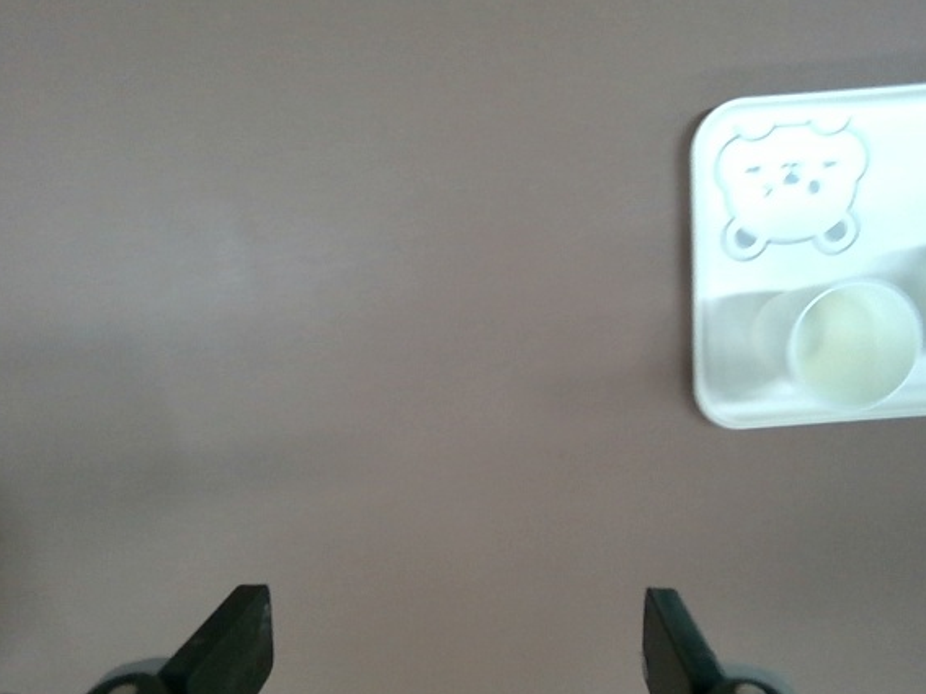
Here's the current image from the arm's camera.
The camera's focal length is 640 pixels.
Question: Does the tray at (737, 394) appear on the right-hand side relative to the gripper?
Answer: Yes.

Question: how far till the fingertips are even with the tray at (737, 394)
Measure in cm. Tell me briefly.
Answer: Estimated 29.1 centimeters.

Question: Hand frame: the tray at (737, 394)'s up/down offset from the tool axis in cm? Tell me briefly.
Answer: Approximately 2.9 centimeters up.

